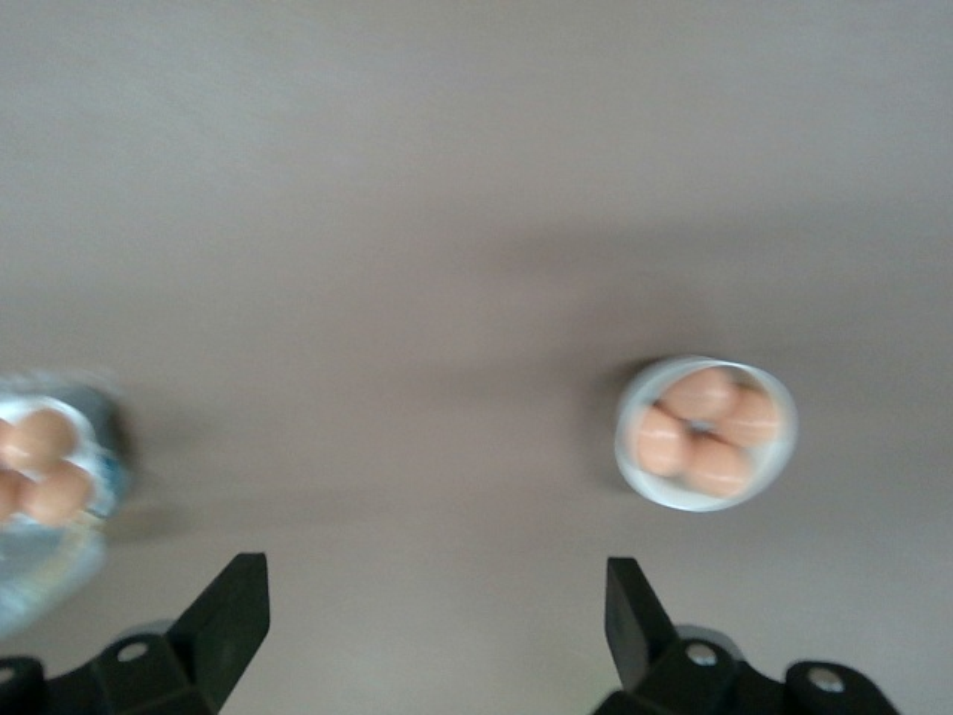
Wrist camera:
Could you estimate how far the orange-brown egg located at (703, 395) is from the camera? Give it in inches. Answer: 15.5 inches
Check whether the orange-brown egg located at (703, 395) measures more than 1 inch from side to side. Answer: yes
